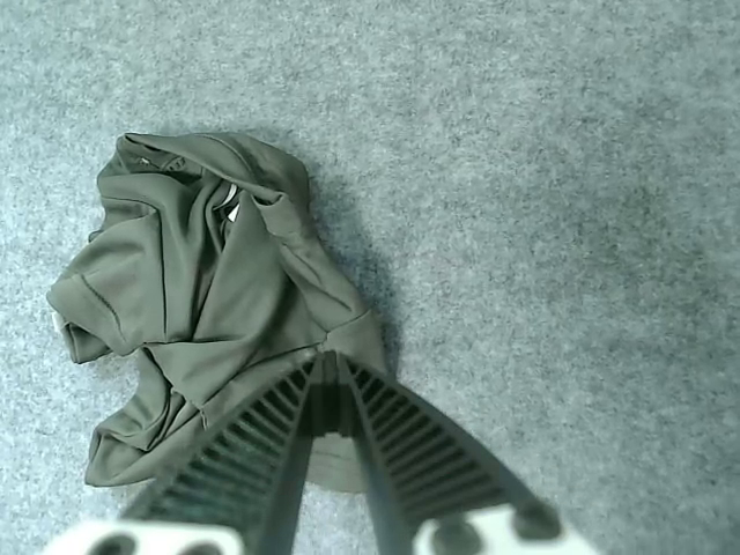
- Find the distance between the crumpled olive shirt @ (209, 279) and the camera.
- around 29.1 centimeters
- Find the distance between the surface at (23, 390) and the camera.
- around 35.0 centimeters
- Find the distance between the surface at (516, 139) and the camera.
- around 29.6 centimeters
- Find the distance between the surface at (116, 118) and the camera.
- around 35.4 centimeters
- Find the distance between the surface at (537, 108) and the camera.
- around 29.5 centimeters
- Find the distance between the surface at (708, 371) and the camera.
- around 26.5 centimeters
